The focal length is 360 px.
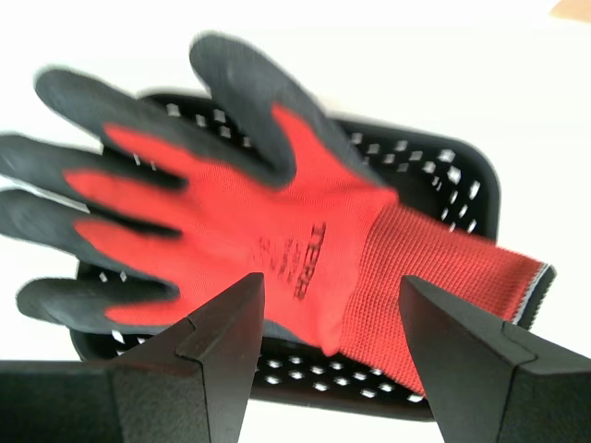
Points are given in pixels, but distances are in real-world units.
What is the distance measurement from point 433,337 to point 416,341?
0.035ft

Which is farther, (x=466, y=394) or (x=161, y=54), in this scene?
(x=161, y=54)

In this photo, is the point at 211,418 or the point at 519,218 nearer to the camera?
the point at 211,418

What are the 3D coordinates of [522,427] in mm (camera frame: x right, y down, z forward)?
(35, 32, 56)

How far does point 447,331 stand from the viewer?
7.6cm

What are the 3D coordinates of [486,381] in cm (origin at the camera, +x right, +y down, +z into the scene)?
(3.3, 2.9, 6.4)

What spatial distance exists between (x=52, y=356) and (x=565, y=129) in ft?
1.248

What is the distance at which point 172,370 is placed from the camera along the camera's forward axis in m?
0.047

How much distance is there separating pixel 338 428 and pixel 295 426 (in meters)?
0.028

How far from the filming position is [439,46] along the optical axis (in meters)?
0.253

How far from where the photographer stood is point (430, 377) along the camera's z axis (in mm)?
85

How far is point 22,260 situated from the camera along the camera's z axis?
9.03 inches

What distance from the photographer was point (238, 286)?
0.093m

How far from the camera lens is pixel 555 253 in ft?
0.803

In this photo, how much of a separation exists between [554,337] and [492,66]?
0.193 m

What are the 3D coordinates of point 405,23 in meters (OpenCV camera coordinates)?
(0.075, -0.142, 0.253)

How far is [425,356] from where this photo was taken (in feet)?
0.286

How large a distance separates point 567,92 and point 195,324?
11.93 inches

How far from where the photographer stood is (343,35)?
0.251 meters

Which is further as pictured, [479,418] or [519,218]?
[519,218]

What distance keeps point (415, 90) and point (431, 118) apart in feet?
0.075
